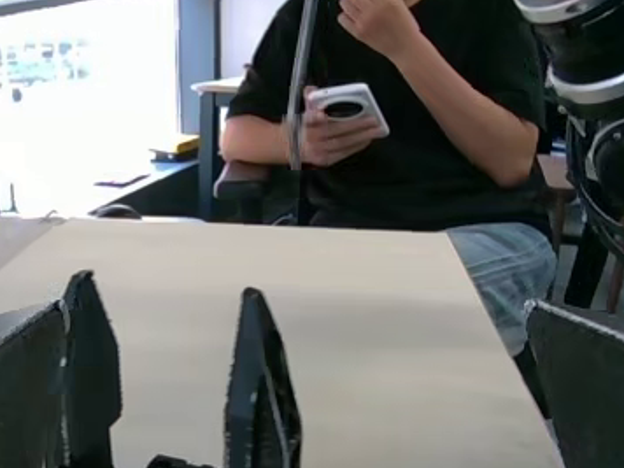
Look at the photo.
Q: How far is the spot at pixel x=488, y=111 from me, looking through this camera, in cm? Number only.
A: 110.9
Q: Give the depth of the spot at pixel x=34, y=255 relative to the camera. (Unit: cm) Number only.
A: 58.7
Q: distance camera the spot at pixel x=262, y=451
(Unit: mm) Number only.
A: 163
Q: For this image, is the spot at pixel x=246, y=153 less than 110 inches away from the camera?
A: Yes.
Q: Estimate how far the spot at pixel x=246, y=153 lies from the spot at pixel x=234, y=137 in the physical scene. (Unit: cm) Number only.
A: 3.4
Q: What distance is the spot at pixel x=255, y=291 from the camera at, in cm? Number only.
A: 16.6
